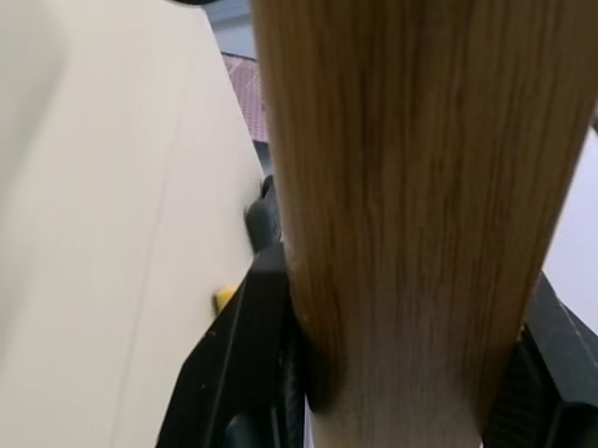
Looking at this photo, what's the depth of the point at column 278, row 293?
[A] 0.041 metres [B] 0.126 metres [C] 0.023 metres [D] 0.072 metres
D
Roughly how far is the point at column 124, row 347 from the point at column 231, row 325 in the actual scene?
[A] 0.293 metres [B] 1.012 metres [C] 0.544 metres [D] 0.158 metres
A
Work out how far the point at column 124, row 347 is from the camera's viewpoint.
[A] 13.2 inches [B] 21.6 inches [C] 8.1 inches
A
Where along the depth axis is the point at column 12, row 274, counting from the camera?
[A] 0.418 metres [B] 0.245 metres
B
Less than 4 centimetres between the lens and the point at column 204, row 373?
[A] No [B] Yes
A
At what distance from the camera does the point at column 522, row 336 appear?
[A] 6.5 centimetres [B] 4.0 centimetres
A
